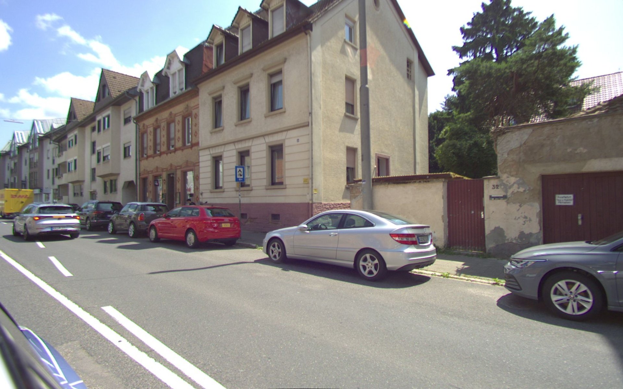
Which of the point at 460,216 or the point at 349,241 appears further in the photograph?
the point at 460,216

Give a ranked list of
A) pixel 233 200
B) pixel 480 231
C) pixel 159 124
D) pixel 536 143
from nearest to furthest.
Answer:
1. pixel 536 143
2. pixel 480 231
3. pixel 233 200
4. pixel 159 124

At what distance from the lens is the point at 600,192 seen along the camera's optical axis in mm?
7227

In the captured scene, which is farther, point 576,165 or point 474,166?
point 474,166

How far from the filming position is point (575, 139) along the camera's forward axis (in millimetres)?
7339

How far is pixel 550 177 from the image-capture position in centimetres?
778

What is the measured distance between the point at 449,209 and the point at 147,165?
21533mm

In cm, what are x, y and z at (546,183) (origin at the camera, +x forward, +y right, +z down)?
(782, 580, -23)

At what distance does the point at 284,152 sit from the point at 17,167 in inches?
2509

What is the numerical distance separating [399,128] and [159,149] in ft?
52.9

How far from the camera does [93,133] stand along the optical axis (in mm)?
33712

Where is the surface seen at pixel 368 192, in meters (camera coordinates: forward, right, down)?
(10.63, 2.03, -0.03)

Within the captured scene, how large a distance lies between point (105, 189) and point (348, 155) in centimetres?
2655

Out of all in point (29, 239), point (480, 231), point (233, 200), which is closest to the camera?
point (480, 231)

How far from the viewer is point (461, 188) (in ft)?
30.4

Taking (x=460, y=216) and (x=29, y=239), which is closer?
(x=460, y=216)

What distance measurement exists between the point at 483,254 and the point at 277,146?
9.15m

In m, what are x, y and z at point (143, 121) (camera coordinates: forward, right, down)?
(24.25, -12.19, -5.21)

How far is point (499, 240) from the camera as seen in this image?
8.34m

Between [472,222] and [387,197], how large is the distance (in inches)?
102

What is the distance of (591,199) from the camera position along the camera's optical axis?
728 centimetres

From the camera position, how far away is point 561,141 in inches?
295

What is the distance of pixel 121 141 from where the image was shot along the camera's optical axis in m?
27.8
